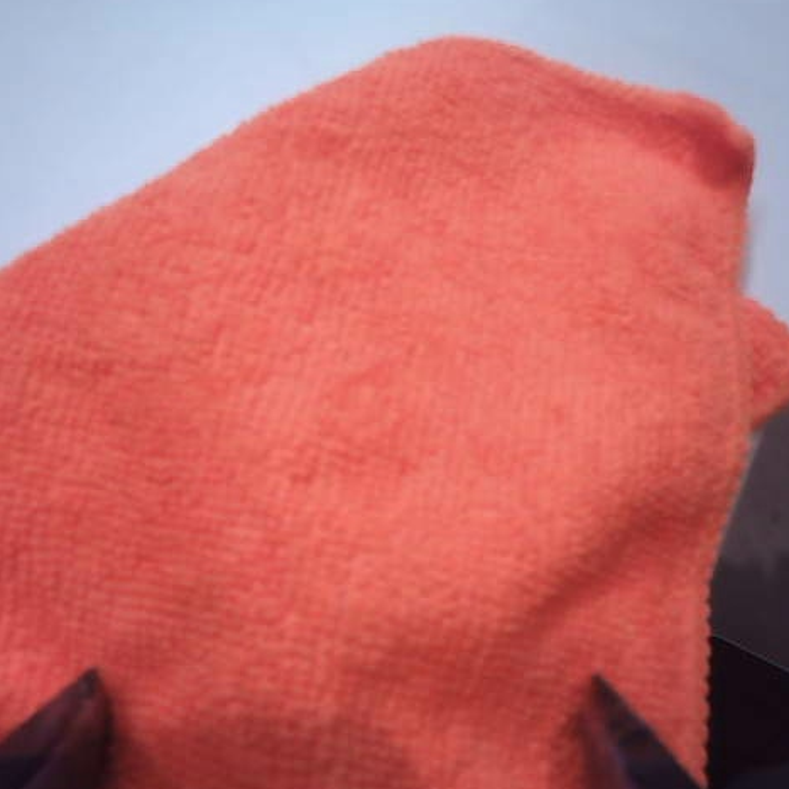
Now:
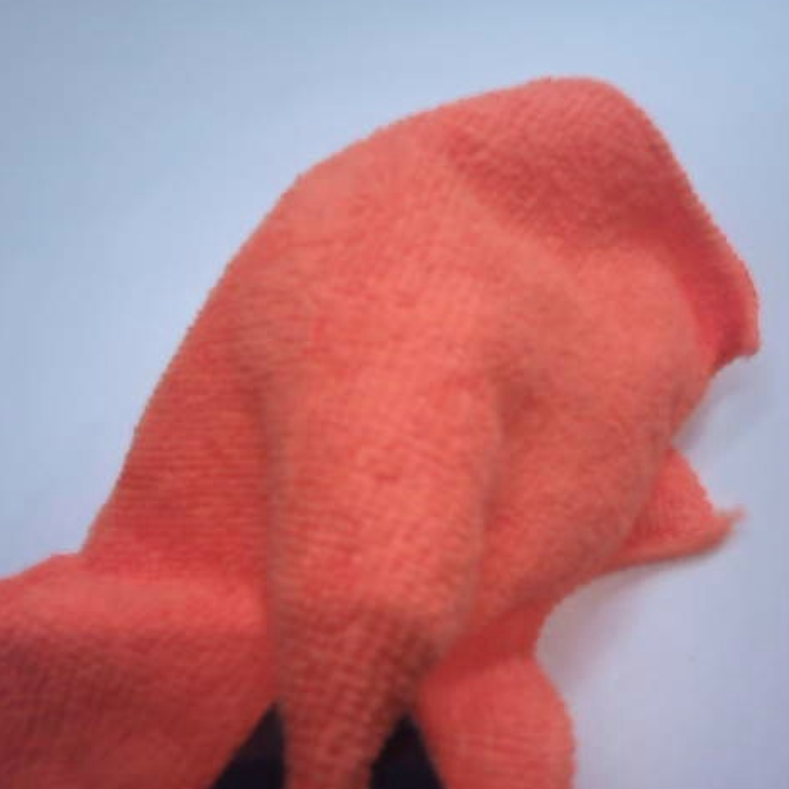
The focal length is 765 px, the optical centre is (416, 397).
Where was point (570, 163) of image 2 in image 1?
moved
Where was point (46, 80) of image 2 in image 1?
out of view
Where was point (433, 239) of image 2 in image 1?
moved
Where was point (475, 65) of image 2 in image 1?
out of view
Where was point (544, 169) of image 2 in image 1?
moved
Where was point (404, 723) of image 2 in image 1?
on the gripper
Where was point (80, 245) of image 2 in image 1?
out of view
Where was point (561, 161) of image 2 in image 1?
moved
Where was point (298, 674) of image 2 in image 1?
moved
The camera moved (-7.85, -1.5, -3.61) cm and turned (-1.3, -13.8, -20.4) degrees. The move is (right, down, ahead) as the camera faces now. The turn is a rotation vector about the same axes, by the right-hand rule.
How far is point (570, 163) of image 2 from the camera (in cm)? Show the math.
Same point in image 1: it moved, so can't triangulate
Estimated depth: about 11.0 cm
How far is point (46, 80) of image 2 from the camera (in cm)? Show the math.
Same point in image 1: out of view, so can't triangulate
Estimated depth: about 20.0 cm
